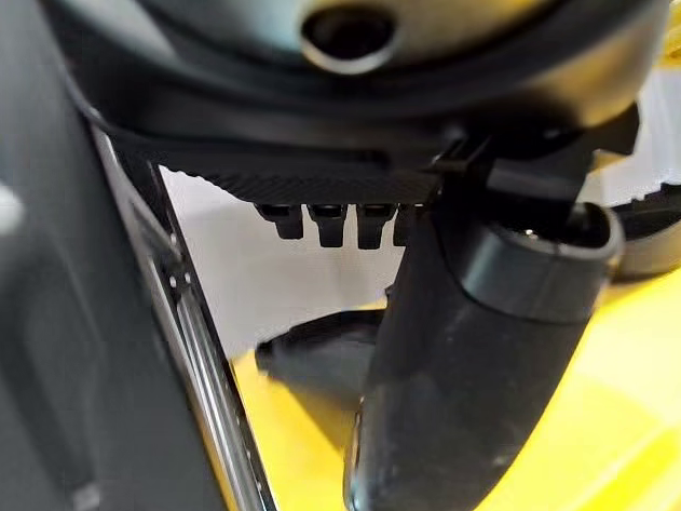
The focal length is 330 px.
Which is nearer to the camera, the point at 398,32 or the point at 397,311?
the point at 398,32

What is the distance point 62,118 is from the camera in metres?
0.080

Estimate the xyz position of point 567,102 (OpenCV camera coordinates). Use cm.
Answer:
(3.4, -2.3, 4.9)

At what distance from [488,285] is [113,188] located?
3.84 inches

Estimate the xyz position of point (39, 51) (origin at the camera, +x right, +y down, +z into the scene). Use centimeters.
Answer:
(-6.4, -4.3, 7.3)

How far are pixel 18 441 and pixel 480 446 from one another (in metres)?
0.102

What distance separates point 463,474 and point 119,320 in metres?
0.084

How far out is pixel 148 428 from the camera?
0.066 metres

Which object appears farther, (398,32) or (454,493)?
(454,493)

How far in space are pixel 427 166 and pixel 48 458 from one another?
0.294 ft

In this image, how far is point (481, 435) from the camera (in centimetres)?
7.2

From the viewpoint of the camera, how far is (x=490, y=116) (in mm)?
51

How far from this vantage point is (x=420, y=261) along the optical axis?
6.8 cm

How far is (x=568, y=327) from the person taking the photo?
59 millimetres

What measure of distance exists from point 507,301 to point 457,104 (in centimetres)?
3.5

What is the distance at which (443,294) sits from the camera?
6.4cm

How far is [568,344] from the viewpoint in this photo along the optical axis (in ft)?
0.200

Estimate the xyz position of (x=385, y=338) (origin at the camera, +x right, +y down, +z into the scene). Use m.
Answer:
(0.011, 0.021, 0.081)

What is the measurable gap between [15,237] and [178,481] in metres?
0.066

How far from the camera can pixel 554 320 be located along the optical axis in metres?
0.058

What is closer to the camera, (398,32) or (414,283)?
(398,32)
